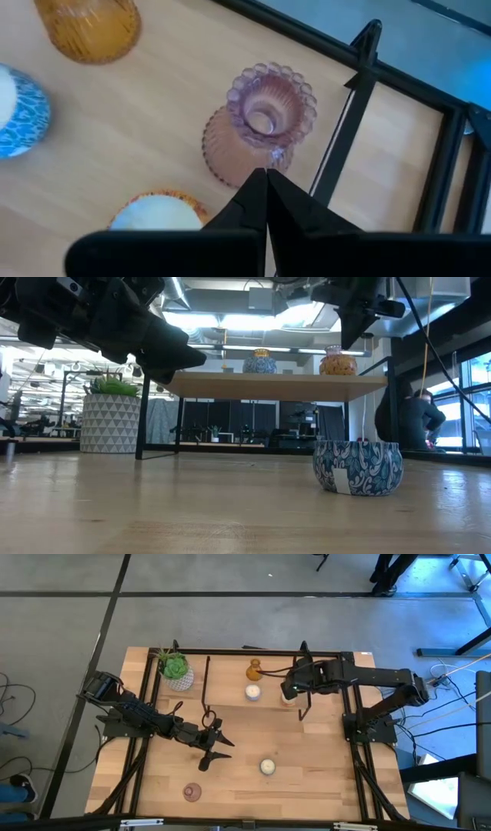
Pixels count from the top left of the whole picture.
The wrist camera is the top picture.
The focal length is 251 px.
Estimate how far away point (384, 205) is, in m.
0.344
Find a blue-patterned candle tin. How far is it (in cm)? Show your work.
Location: (19, 100)
Edges: (25, 74), (25, 151)
Size in pixels = 151 − 74 = 77 px
True size ≈ 5.0 cm
Depth = focal length × true size ÷ size in pixels = 251 × 5.0 ÷ 77 = 16.3 cm
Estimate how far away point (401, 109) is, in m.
0.381
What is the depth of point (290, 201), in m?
0.076
